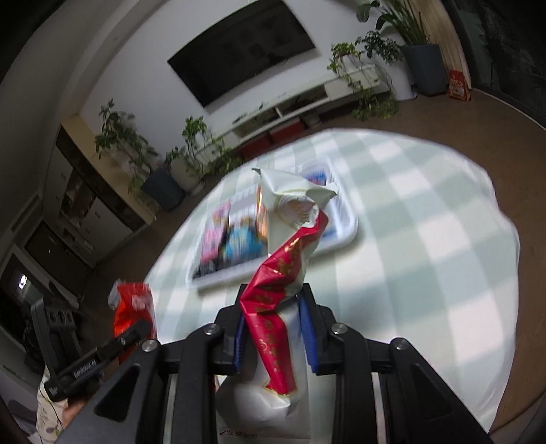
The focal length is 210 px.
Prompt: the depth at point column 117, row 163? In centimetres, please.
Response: 232.7 centimetres

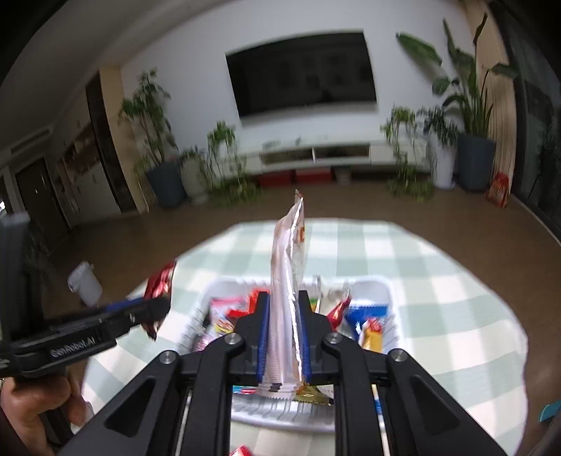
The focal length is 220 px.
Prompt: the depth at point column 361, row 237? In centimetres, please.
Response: 39.7 centimetres

